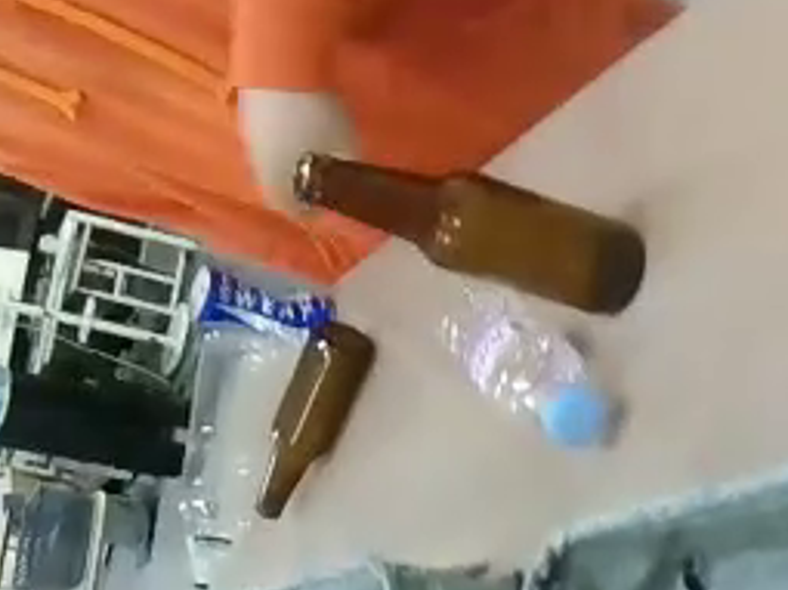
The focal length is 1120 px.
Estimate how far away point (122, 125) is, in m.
0.891
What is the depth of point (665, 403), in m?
0.545
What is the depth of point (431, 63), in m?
0.825
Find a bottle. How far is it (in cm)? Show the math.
Position in the image: (474, 223)
Edge pixels: (297, 172), (640, 274)
Size in pixels = sqrt((640 - 297)^2 + (274 - 172)^2) = 358 px
Actual size ≈ 19.2 cm
Depth = focal length * actual size / size in pixels = 1120 * 19.2 / 358 = 60.1 cm
